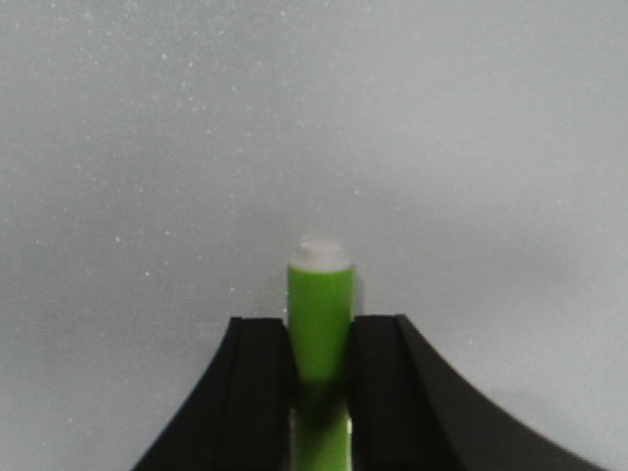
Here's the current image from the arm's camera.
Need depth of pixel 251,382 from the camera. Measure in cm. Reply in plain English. Pixel 251,382 is at a depth of 9.0 centimetres.
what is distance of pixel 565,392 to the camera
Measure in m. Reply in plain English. From the viewpoint of this photo, pixel 565,392 is 0.128 metres away.
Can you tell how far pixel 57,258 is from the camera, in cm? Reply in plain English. Measured from the camera, pixel 57,258 is 12.1 centimetres away.
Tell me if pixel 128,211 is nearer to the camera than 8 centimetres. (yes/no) No
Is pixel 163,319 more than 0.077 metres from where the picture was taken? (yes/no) Yes
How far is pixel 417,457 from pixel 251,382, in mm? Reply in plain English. A string stretched from pixel 417,457 to pixel 251,382 would measure 31 millimetres.
